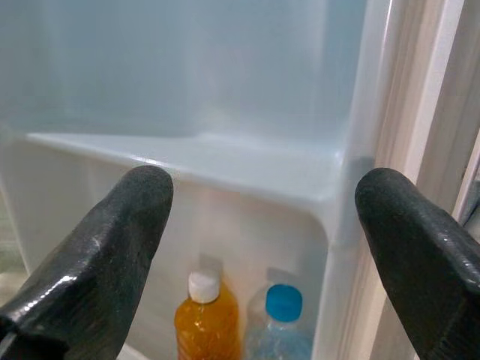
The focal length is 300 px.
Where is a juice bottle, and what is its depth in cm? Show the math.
Location: (205, 319)
Endpoints: (176, 310), (238, 310)
Size in pixels = 238 - 176 = 62 px
True size ≈ 5.6 cm
Distance from the camera = focal length * true size / size in pixels = 300 * 5.6 / 62 = 27.1 cm
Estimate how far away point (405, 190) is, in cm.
8.2
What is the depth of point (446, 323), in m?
0.061
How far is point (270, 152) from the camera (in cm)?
21.3
